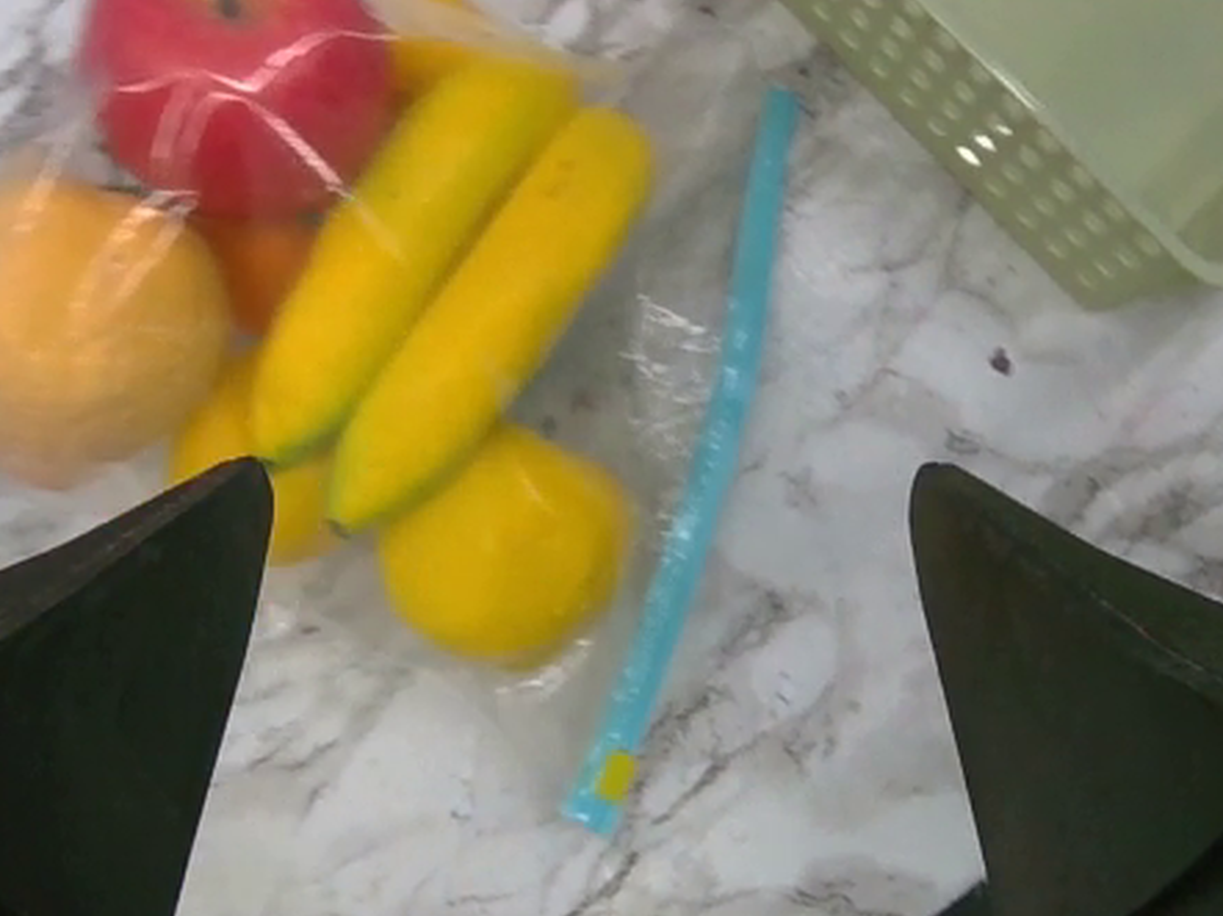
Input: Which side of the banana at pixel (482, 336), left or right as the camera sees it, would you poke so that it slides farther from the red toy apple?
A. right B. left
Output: B
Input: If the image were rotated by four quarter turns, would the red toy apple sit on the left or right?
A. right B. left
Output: B
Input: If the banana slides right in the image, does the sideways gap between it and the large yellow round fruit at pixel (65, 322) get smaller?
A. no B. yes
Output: A
